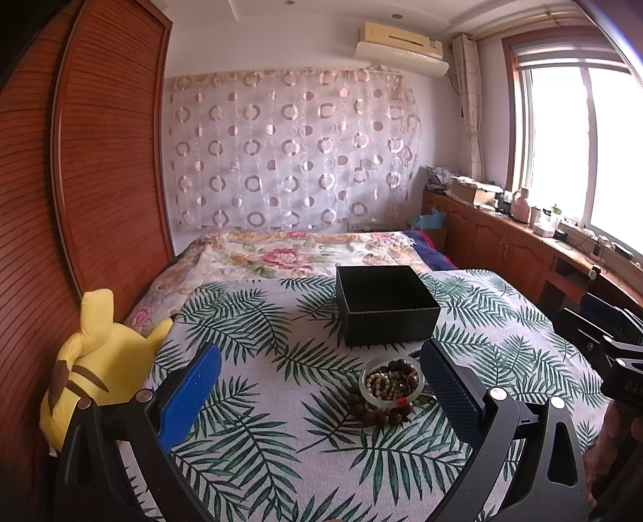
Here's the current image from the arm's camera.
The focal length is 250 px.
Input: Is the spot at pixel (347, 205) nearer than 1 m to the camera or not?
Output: No.
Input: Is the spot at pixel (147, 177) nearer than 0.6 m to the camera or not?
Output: No.
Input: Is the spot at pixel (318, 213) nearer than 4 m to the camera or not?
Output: Yes.
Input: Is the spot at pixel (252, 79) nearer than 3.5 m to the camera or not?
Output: Yes.
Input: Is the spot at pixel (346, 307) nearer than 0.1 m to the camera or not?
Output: No.
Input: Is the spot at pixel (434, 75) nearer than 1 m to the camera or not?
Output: No.
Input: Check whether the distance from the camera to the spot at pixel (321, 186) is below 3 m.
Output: Yes.
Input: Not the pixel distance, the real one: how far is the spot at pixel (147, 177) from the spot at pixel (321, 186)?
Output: About 1.5 m.
